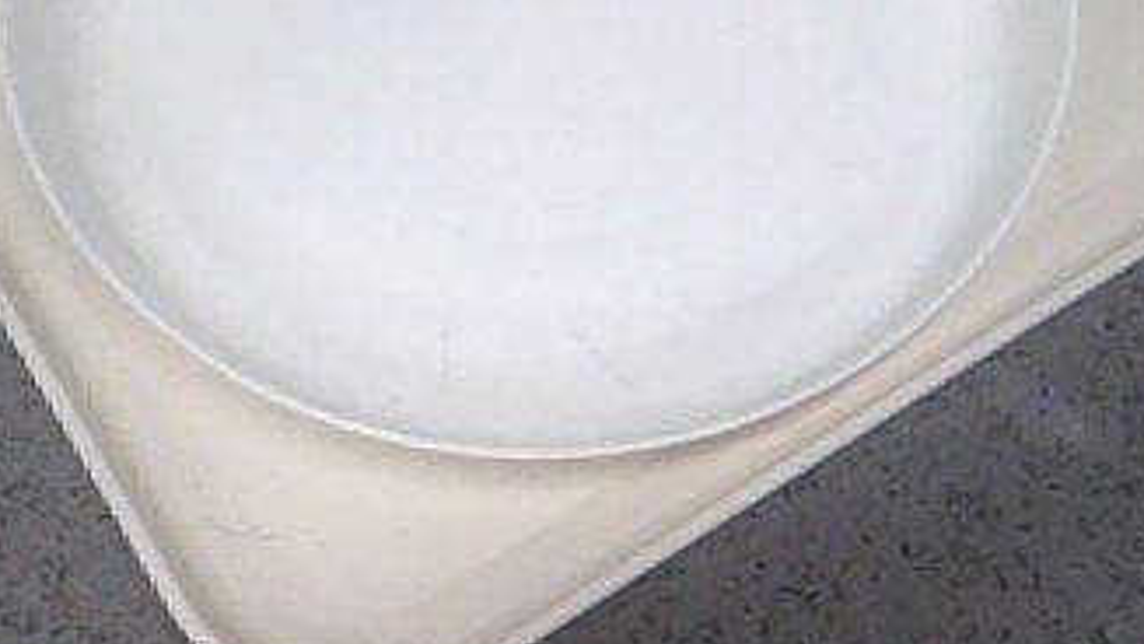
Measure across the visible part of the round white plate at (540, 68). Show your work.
Real span ≈ 18.1 cm
Edge pixels: (8, 68), (1068, 68)
Span in pixels = 1068 - 8 = 1060 px
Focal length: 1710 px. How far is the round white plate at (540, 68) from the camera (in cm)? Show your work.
Distance from the camera = focal length * real span / span in pixels = 1710 * 18.1 / 1060 = 29.2 cm
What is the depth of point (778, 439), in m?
0.284
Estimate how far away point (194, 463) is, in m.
0.281
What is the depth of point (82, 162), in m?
0.292
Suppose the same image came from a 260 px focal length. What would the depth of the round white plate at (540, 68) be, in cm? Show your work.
Distance from the camera = focal length * real span / span in pixels = 260 * 18.1 / 1060 = 4.4 cm
